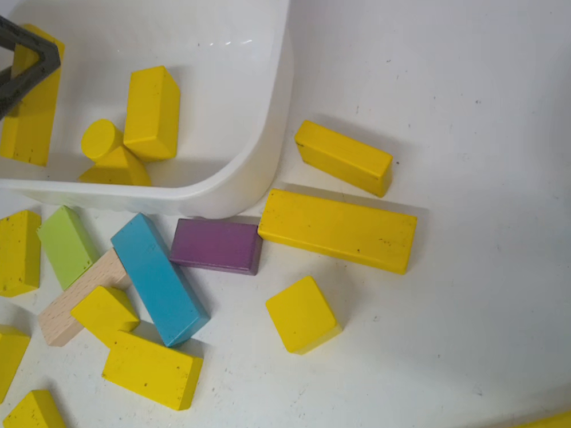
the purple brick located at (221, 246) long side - 0.059m
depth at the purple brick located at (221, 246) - 0.248m
